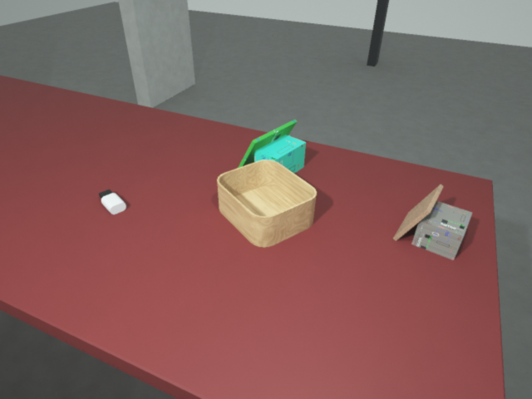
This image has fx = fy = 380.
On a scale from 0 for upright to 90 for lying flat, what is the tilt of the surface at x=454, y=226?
90°
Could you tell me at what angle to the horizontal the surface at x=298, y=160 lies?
90°
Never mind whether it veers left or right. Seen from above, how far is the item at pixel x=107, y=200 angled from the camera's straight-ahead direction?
42°
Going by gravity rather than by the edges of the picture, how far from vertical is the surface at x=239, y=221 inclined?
0°
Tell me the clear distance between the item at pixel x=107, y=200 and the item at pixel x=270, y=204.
0.139 metres
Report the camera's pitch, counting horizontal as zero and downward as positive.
36°
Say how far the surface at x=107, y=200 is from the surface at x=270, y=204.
0.244 metres
